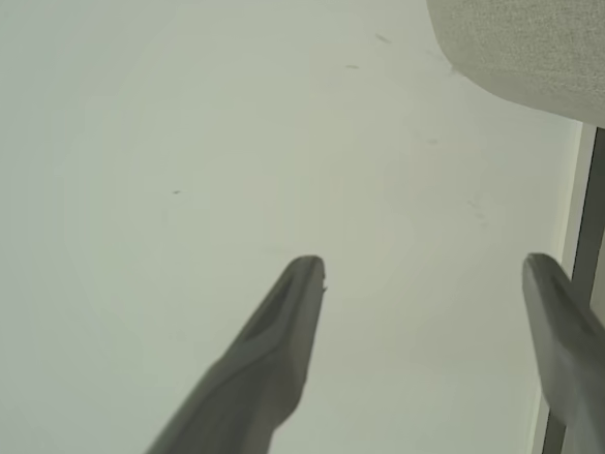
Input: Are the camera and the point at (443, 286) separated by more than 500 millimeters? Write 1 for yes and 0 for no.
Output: 1
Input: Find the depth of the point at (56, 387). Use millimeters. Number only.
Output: 764
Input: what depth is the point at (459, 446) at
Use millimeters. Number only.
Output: 803
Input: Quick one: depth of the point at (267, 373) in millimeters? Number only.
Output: 86
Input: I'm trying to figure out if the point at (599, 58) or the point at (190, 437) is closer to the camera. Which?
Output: point at (190, 437)
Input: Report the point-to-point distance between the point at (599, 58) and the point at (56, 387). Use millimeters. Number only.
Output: 783
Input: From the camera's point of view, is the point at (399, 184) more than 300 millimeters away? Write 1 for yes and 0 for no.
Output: 1
